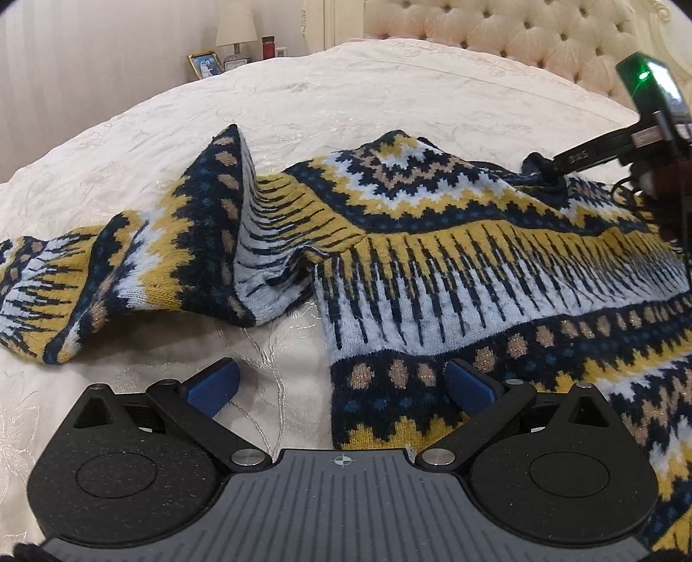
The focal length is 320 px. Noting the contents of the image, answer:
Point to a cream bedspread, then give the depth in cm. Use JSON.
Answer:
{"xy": [302, 108], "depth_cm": 36.7}

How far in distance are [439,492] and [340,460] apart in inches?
0.85

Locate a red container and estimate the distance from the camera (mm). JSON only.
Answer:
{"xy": [268, 47], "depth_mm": 1100}

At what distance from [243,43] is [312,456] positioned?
1.622 metres

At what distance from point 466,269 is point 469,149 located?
0.645 feet

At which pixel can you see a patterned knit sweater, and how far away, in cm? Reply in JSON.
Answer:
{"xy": [432, 268], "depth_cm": 16.4}

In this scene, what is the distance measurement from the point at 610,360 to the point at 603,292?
6.3 cm

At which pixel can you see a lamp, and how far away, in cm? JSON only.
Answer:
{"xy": [235, 30], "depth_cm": 104.7}

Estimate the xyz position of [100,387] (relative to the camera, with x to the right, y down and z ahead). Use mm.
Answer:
(-78, 31, 78)

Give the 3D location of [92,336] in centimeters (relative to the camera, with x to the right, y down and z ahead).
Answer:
(-11.9, 2.2, 11.7)

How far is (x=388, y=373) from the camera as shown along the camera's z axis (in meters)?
0.114

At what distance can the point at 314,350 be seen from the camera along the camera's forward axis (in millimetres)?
127

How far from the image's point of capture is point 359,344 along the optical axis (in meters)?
0.125

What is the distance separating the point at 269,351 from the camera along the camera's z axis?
12.5 cm

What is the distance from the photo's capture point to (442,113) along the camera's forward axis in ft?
1.278

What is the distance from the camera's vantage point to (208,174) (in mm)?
141

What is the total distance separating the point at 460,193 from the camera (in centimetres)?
21.5

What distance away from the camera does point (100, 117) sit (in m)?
0.843

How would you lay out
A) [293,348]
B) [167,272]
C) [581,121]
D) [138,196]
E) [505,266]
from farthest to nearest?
[581,121], [138,196], [505,266], [293,348], [167,272]

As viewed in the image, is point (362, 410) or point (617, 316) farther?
point (617, 316)

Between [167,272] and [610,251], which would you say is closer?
[167,272]
